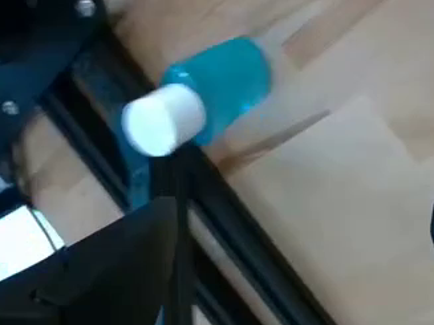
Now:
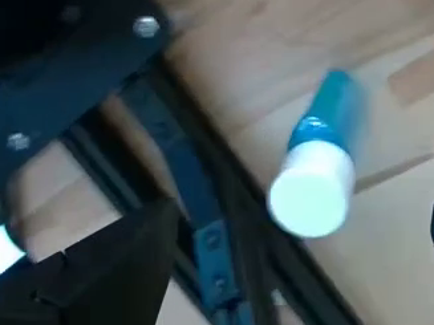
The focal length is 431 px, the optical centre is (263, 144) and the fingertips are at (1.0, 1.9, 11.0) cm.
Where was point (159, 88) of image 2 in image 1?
[103, 59]
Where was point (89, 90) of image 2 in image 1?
[52, 64]
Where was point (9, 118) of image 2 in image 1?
[3, 89]
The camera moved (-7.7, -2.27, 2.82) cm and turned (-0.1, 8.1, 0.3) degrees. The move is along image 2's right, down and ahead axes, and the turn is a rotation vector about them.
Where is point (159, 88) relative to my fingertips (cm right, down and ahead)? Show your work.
Match in image 1: (103, 59)
Lens distortion: small
Corrected for the turn = (103, 59) rotated by (0.1, -8.1, -0.3) degrees = (29, 54)
Shift in x = 29 − 159 = -130 px
Pixels from centre = 29 − 263 = -234 px
Depth = (focal length × move right − pixels from centre × move ahead) ÷ shift = (431 × (-7.7) − (-234) × 2.82) ÷ (-130) = (-3318.7 − (-659.88)) ÷ (-130) = -2658.82 ÷ (-130) = 20.5 cm
Right of the camera = (x − centre x) × depth ÷ focal length = (159 − 263) × 20.5 ÷ 431 = -4.9 cm
Down from the camera = (y − centre y) × depth ÷ focal length = (88 − 144) × 20.5 ÷ 431 = -2.7 cm
From the fingertips = (right, down, depth) − fingertips = (-4.9, -2.7, 20.5) − (1.0, 1.9, 11.0) = (-5.9, -4.6, 9.5) cm
Between the fingers? no
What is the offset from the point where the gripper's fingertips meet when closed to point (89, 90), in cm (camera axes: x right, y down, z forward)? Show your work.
Match in image 1: (52, 64)
Lens distortion: small
Corrected for the turn = (52, 64) rotated by (0.1, -8.1, -0.3) degrees = (-30, 58)
Shift in x = -30 − 89 = -119 px
Pixels from centre = -30 − 263 = -293 px
Depth = (focal length × move right − pixels from centre × move ahead) ÷ shift = (431 × (-7.7) − (-293) × 2.82) ÷ (-119) = (-3318.7 − (-826.26)) ÷ (-119) = -2492.44 ÷ (-119) = 20.9 cm
Right of the camera = (x − centre x) × depth ÷ focal length = (89 − 263) × 20.9 ÷ 431 = -8.4 cm
Down from the camera = (y − centre y) × depth ÷ focal length = (90 − 144) × 20.9 ÷ 431 = -2.6 cm
From the fingertips = (right, down, depth) − fingertips = (-8.4, -2.6, 20.9) − (1.0, 1.9, 11.0) = (-9.4, -4.5, 9.9) cm
Between the fingers? no
